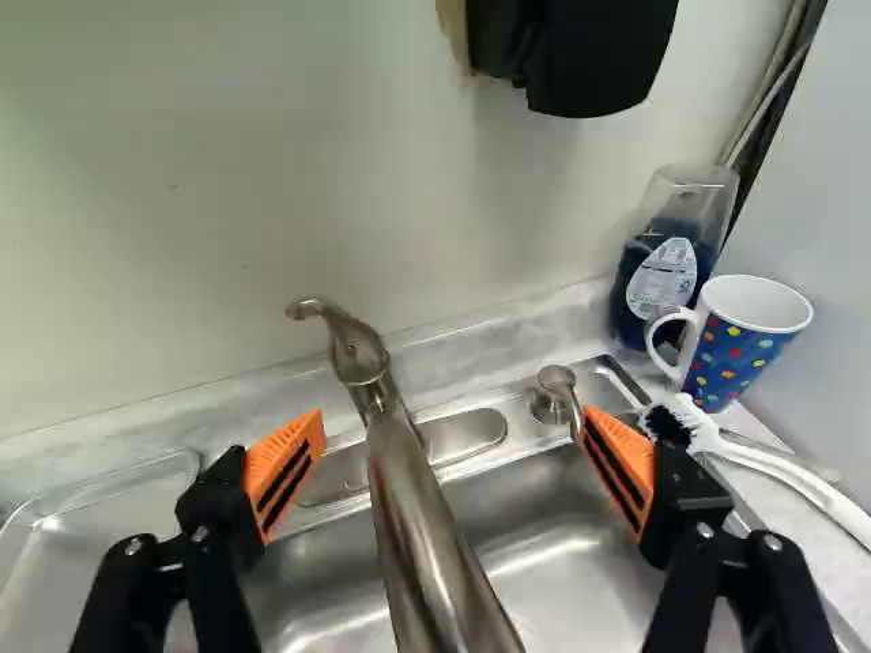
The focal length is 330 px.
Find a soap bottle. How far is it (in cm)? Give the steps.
Pixel: (655, 274)
Endpoints: (631, 348), (705, 167)
Apparent size = √((705 − 631)² + (348 − 167)²) = 196 px
Real size ≈ 21.6 cm
Distance = focal length × real size / apparent size = 330 × 21.6 / 196 = 36.4 cm
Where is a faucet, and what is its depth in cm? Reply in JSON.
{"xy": [418, 538], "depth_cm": 14.1}
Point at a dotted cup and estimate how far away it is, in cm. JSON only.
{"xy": [741, 357], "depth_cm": 30.8}
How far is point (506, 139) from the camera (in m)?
0.297
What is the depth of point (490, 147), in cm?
29.8
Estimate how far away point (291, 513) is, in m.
0.354
